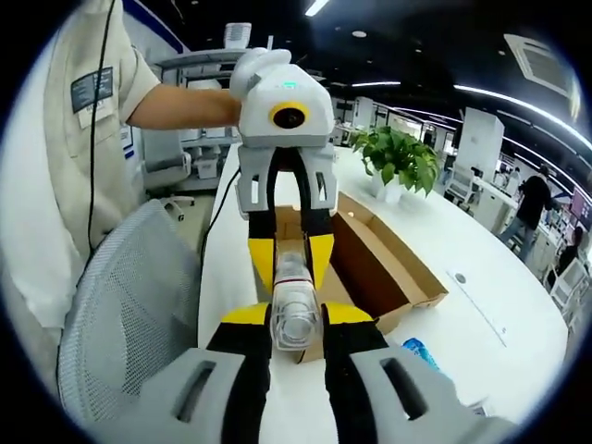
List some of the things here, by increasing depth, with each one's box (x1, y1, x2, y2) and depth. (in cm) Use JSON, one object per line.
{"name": "blue plastic packet", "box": [402, 338, 440, 371], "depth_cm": 19.8}
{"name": "brown cardboard box", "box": [277, 193, 448, 362], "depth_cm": 29.9}
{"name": "green potted plant", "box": [352, 126, 439, 202], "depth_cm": 60.1}
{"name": "white office chair", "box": [142, 130, 194, 221], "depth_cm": 173.5}
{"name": "metal shelf", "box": [181, 136, 240, 149], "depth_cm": 208.0}
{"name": "metal shelf", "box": [175, 177, 220, 191], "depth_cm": 227.0}

